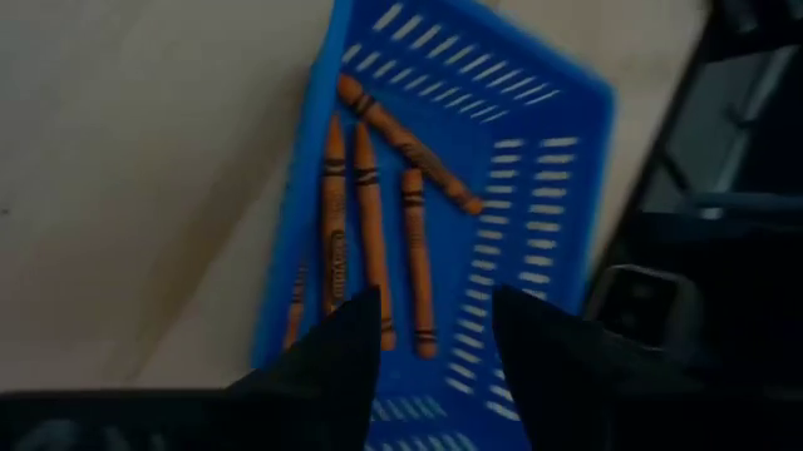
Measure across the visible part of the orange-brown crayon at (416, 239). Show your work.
Actual span ≈ 8.4 cm
Endpoints: (411, 169), (427, 358)
Span in the image = √((427 − 411)² + (358 − 169)²) = 190 px
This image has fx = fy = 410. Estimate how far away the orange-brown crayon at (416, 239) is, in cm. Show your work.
Depth = focal length × actual span / span in the image = 410 × 8.4 / 190 = 18.1 cm
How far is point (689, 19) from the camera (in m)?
0.27
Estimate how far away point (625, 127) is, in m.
0.24
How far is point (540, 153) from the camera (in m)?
0.17
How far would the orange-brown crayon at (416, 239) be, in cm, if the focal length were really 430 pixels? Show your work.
Depth = focal length × actual span / span in the image = 430 × 8.4 / 190 = 19.0 cm
